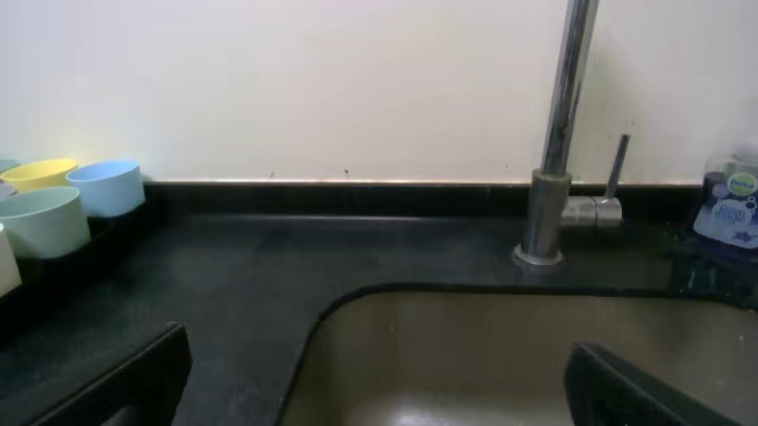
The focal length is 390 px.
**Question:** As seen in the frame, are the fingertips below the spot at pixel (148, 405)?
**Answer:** no

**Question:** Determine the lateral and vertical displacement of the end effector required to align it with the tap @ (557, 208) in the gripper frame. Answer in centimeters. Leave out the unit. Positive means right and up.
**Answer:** (17.0, -9.6)

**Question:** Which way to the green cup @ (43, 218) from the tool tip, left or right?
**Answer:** left

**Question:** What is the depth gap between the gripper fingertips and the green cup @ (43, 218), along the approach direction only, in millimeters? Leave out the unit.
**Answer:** 246

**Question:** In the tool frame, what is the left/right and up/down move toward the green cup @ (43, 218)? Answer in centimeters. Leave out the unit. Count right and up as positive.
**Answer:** (-32.3, -9.9)

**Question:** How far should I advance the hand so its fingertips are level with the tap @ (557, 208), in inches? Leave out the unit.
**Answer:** 10.6

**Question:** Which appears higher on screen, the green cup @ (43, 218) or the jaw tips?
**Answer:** the green cup @ (43, 218)

